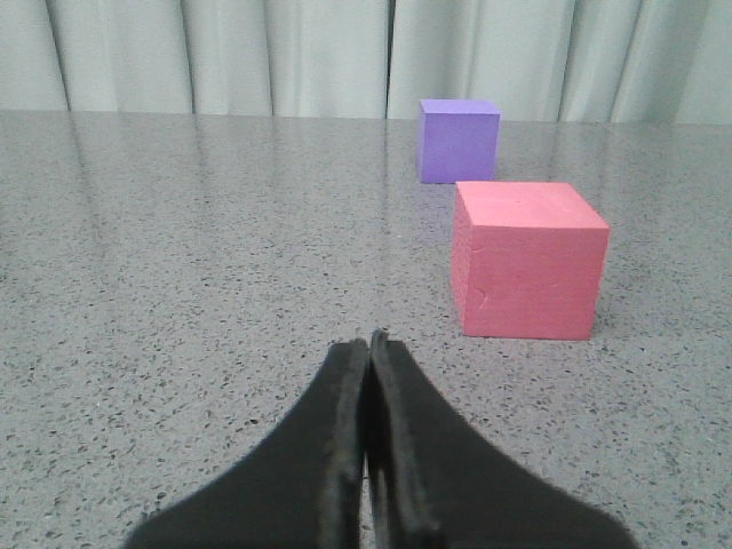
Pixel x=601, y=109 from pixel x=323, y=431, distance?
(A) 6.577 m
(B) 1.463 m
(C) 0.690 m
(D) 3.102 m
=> (C)
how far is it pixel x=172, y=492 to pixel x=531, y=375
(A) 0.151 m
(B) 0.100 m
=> (A)
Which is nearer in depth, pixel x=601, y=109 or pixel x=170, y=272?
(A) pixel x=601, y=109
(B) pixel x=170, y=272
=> (B)
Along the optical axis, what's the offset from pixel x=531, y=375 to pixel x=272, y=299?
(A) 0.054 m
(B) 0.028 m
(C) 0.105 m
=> (A)
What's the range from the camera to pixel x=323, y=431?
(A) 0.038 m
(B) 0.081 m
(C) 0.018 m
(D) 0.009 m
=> (B)
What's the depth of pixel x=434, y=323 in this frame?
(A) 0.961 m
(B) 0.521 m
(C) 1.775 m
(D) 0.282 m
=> (D)
